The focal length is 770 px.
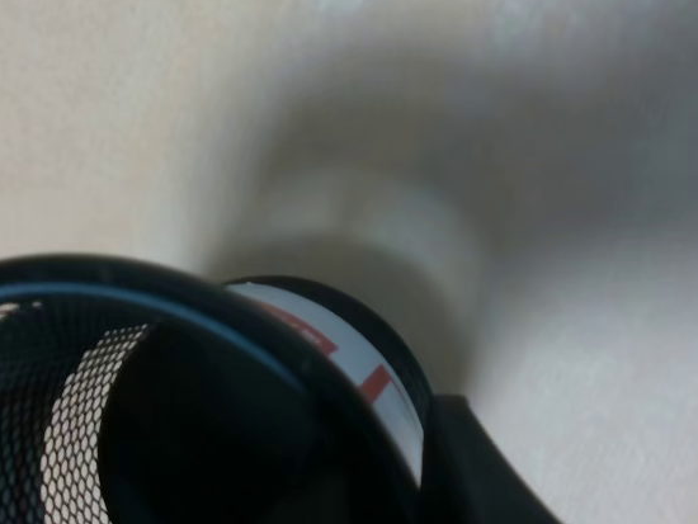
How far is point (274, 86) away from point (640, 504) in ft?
0.473

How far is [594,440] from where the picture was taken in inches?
7.97

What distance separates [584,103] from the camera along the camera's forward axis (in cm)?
19.4

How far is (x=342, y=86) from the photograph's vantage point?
197mm

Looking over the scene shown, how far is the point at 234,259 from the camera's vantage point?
0.204 metres

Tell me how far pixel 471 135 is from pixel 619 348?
6.7 cm

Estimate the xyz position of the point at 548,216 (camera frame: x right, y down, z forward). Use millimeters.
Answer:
(51, -12, 198)

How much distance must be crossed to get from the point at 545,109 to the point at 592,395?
7.5 centimetres

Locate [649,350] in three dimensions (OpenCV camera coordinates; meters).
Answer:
(0.077, 0.023, 0.199)

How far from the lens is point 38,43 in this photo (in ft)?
0.658

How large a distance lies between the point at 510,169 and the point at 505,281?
1.13 inches

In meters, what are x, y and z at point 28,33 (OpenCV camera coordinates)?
(-0.082, -0.058, 0.200)

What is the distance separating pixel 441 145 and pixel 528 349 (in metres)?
0.058

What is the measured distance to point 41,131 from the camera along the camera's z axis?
203mm

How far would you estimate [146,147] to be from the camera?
0.202 m

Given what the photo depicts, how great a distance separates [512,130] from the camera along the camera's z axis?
19.6 cm

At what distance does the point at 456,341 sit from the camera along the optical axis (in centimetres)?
20.2

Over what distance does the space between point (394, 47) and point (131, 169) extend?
0.075 metres
